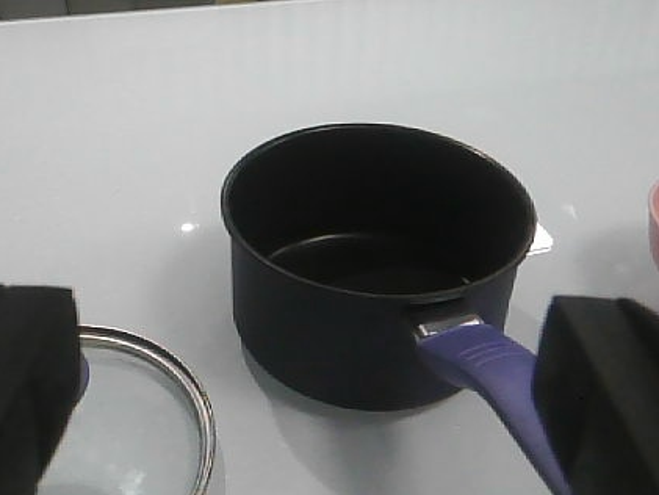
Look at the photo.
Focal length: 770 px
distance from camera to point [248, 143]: 63.3 centimetres
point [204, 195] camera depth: 56.8 centimetres
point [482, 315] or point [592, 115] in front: point [482, 315]
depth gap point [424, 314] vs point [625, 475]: 27.5 centimetres
